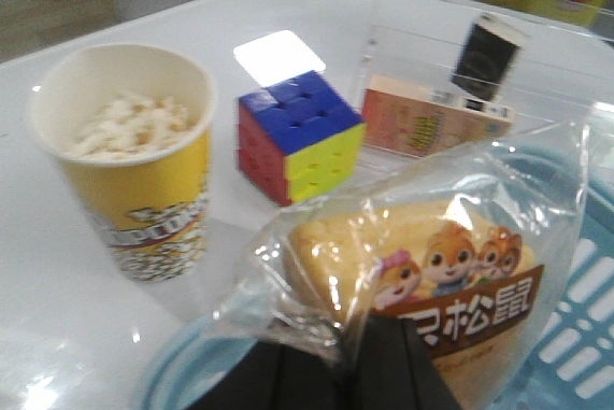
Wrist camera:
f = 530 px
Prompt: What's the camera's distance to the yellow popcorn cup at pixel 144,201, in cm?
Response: 38.0 centimeters

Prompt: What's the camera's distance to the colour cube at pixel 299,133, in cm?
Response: 48.7 centimeters

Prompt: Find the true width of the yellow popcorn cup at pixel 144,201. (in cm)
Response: 11.5 centimeters

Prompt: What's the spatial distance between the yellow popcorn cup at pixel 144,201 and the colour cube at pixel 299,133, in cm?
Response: 16.3 centimeters

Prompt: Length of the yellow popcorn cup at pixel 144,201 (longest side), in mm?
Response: 178 millimeters

